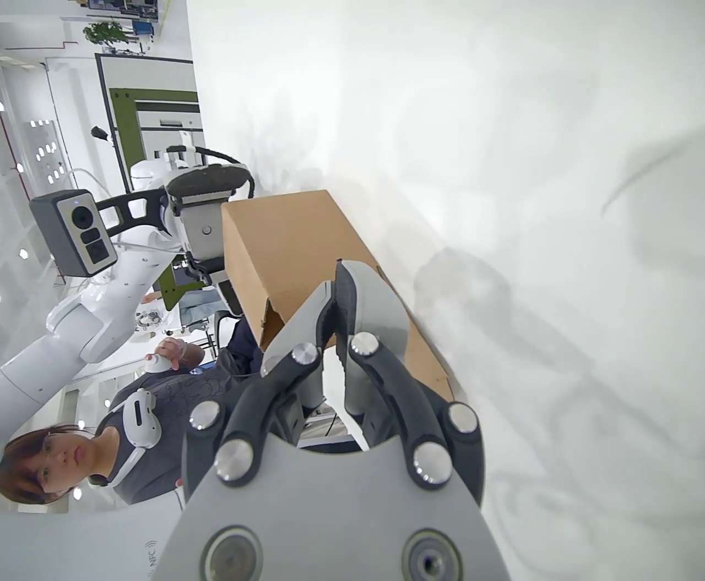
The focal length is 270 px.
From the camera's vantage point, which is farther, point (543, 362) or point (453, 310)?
point (453, 310)

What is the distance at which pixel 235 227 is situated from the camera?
0.545 ft

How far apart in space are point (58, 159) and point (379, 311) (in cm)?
767.8

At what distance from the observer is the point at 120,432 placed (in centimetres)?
70.3

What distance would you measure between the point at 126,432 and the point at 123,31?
6597 millimetres

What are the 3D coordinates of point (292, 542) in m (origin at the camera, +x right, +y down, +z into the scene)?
(-0.009, 0.047, 0.043)

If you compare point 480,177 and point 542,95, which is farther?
point 480,177

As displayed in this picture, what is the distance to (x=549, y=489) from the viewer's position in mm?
110

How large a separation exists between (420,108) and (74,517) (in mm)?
557

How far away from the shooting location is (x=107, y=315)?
416 mm

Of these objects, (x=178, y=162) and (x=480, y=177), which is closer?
(x=480, y=177)

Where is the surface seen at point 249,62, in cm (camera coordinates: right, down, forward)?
(-9.8, -22.8, 26.6)

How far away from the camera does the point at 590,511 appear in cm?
9.5

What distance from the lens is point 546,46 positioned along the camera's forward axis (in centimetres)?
7.4

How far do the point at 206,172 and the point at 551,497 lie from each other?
0.28m

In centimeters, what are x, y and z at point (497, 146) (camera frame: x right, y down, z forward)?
(5.9, -5.0, 9.6)

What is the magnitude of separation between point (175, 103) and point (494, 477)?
1063mm

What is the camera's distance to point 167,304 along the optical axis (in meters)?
0.95

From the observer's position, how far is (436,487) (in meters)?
0.05

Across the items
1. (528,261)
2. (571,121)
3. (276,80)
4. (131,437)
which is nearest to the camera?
(571,121)

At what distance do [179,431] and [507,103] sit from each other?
3.221 feet

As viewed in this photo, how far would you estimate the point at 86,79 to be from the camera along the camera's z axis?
4.44m

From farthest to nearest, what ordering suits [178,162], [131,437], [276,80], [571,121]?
1. [131,437]
2. [178,162]
3. [276,80]
4. [571,121]
